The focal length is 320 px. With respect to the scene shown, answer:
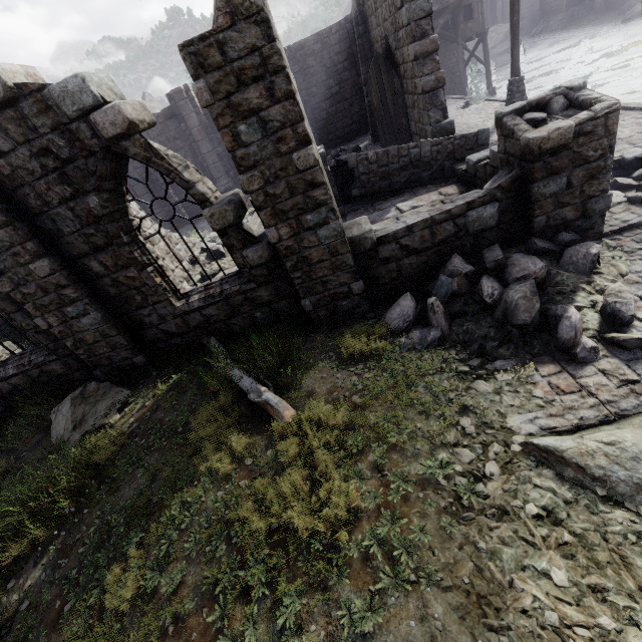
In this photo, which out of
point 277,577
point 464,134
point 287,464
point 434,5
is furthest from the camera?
point 434,5

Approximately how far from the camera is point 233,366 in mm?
6070

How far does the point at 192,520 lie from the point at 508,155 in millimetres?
8104

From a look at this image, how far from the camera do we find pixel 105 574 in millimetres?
4043

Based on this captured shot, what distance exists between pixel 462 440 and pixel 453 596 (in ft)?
5.51

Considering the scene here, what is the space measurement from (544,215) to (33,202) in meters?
9.30

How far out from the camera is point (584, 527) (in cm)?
314

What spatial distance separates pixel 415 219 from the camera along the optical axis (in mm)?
6402

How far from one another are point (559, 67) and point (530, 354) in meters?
37.3

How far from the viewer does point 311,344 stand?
22.2ft

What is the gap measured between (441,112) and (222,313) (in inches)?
397

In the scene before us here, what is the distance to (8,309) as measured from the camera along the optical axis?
275 inches

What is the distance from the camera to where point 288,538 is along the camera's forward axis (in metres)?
3.56

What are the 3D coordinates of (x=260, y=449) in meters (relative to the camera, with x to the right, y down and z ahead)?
(-0.91, 1.93, 4.80)

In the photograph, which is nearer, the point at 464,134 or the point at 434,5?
the point at 464,134

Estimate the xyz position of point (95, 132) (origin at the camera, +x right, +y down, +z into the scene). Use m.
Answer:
(-3.64, -3.04, 5.19)

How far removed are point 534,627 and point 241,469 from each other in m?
3.53

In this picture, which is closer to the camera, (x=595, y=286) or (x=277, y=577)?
(x=277, y=577)

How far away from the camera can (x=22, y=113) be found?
16.4 feet

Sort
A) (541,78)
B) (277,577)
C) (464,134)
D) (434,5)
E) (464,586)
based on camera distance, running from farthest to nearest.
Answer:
1. (541,78)
2. (434,5)
3. (464,134)
4. (277,577)
5. (464,586)

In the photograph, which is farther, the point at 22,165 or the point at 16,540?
the point at 22,165

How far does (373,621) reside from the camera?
9.53ft

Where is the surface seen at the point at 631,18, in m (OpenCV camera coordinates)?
(28.14, -27.41, 29.09)
